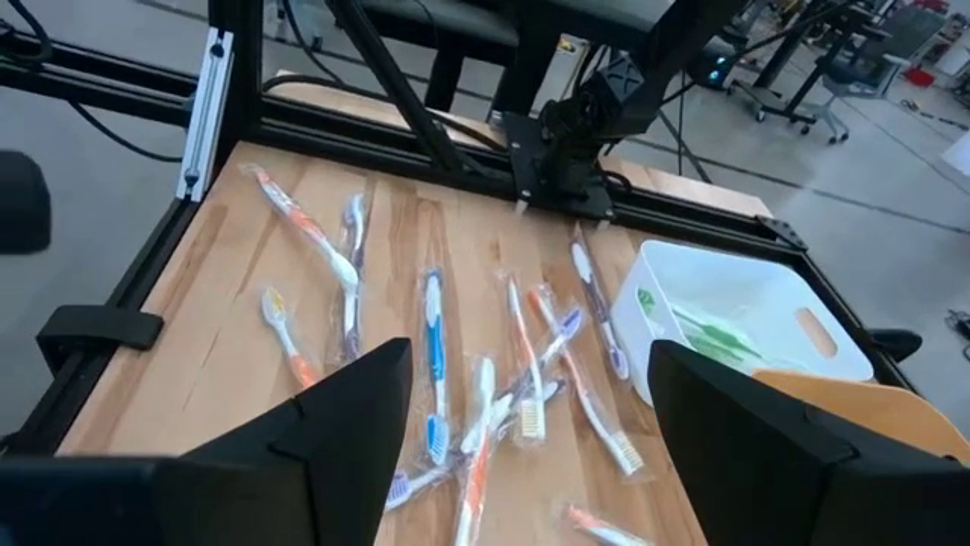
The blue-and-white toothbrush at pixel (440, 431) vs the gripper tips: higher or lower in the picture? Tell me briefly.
The blue-and-white toothbrush at pixel (440, 431) is lower in the picture.
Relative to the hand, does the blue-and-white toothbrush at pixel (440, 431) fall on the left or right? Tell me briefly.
left
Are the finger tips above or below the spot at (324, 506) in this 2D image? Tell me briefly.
In the 2D image, the finger tips are above the spot at (324, 506).
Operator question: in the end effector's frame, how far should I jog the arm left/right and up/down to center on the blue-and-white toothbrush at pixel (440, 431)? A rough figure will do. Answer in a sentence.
The gripper should go 40 mm to the left and 155 mm down.
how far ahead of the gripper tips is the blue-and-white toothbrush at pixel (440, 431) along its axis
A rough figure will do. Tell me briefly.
172 mm ahead.
